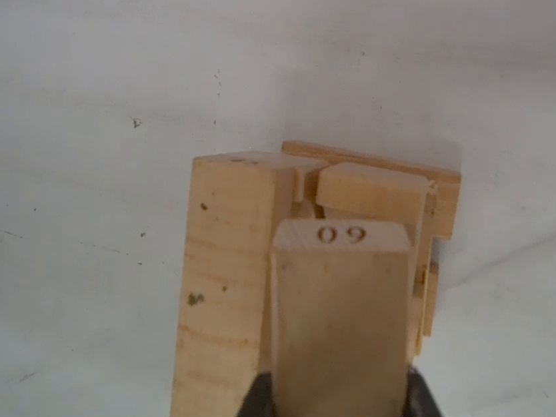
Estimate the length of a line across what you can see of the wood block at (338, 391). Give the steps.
True span ~ 2.4 cm
Opposite edges: (274, 390), (405, 394)
Span in the image = sqrt((405 - 274)**2 + (394 - 390)**2) = 131 px
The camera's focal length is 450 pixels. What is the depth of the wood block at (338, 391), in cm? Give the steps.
Distance from the camera = focal length * true span / span in the image = 450 * 2.4 / 131 = 8.2 cm
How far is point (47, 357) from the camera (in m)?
0.242
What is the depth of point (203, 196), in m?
0.119
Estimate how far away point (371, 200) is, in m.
0.122
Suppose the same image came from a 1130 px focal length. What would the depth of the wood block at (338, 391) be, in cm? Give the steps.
Distance from the camera = focal length * true span / span in the image = 1130 * 2.4 / 131 = 20.7 cm
